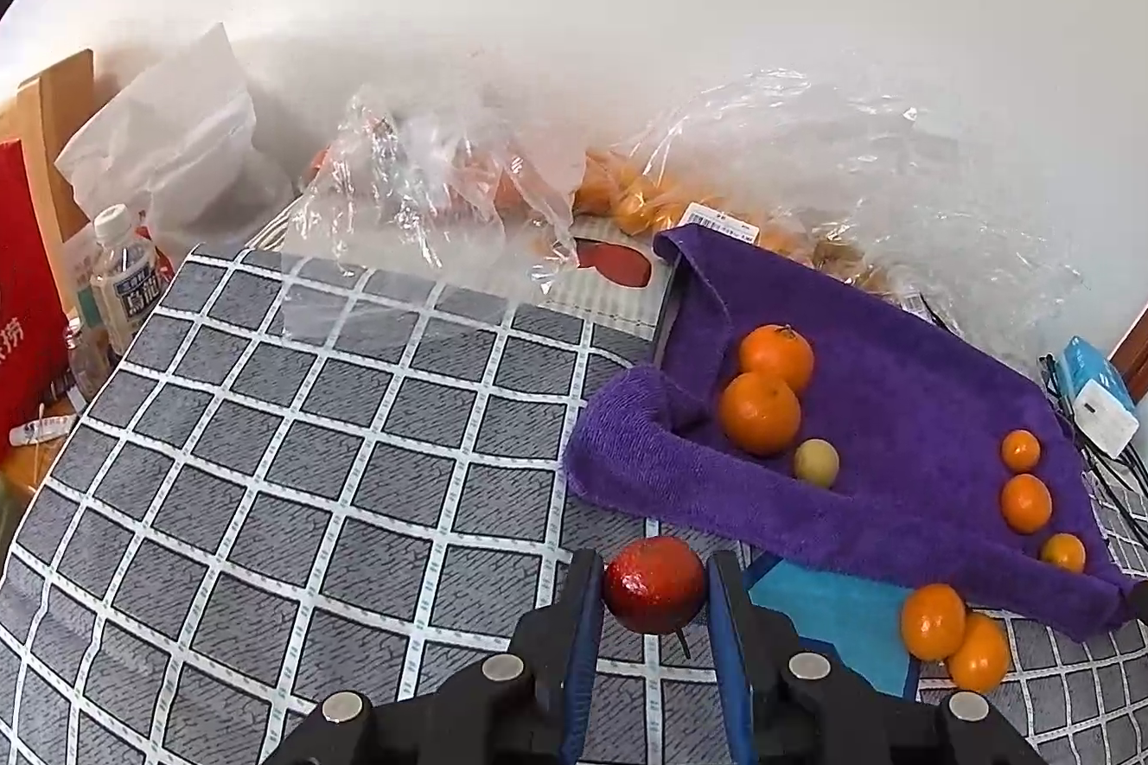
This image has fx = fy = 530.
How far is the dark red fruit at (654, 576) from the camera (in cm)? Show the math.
Physical size ≈ 2.1 cm
Edges: (654, 537), (654, 634)
Apparent size = 634 − 537 = 97 px
Depth = focal length × physical size / apparent size = 530 × 2.1 / 97 = 11.5 cm
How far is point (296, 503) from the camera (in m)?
0.171
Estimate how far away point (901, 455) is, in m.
0.295
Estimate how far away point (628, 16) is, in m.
0.343
